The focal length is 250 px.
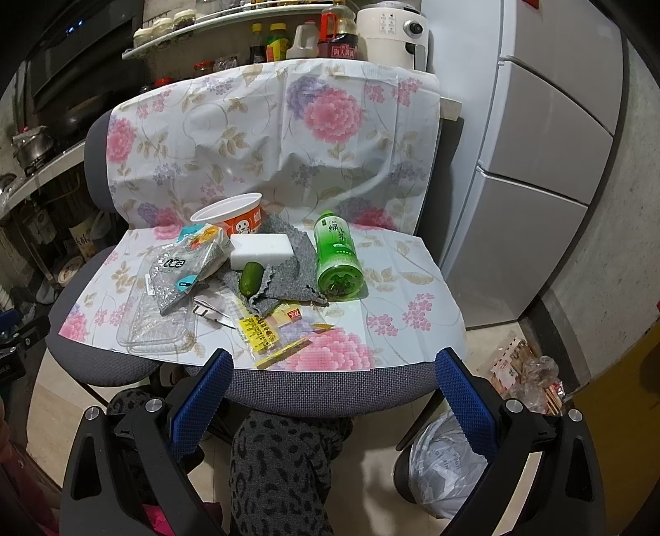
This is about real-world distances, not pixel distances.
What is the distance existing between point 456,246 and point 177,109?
0.717 meters

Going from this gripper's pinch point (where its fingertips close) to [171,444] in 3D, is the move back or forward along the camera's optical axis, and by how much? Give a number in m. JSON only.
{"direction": "back", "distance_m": 0.077}

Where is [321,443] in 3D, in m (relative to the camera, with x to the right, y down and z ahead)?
(-0.016, 0.227, 0.306)

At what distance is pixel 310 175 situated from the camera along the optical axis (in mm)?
466

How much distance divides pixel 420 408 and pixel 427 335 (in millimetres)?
490

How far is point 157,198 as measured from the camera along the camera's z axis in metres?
0.455

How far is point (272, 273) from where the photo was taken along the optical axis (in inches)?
14.49

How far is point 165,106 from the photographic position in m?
0.345

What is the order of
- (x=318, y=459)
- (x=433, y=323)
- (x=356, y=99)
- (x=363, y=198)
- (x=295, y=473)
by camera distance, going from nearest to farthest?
(x=295, y=473), (x=318, y=459), (x=433, y=323), (x=356, y=99), (x=363, y=198)

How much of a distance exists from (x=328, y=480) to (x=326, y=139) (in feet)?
1.872

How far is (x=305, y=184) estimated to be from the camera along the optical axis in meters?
0.486

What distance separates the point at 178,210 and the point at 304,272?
35.1 centimetres

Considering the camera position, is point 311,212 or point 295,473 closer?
point 295,473

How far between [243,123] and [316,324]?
387 millimetres

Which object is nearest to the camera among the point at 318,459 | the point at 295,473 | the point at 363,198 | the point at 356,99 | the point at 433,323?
the point at 295,473

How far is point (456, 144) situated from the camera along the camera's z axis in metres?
0.522

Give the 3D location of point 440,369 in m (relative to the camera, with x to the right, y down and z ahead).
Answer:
(0.049, 0.040, 0.103)

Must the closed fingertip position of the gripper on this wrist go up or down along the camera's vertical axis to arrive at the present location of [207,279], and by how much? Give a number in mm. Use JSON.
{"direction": "up", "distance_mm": 39}

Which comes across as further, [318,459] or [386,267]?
[386,267]

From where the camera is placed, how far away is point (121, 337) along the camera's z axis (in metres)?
0.294

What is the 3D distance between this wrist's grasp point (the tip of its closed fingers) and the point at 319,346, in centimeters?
19.5

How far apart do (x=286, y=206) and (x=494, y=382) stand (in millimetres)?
850

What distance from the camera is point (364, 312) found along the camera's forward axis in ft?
1.185

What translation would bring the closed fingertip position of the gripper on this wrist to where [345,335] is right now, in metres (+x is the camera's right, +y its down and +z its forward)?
(0.015, 0.036, 0.201)

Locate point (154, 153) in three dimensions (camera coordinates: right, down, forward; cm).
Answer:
(-37.6, -26.9, 39.0)

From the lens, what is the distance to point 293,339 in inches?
12.75

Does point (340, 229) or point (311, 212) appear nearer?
point (340, 229)
